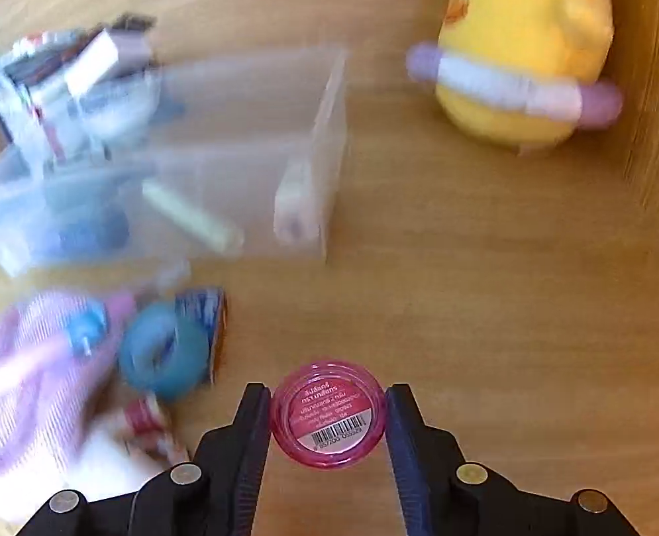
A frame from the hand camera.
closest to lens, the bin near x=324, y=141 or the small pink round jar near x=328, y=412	The small pink round jar
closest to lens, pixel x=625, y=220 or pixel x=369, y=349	Pixel x=369, y=349
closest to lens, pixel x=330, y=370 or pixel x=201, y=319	Pixel x=330, y=370
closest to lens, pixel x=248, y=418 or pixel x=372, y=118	Pixel x=248, y=418
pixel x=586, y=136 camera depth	0.291 meters
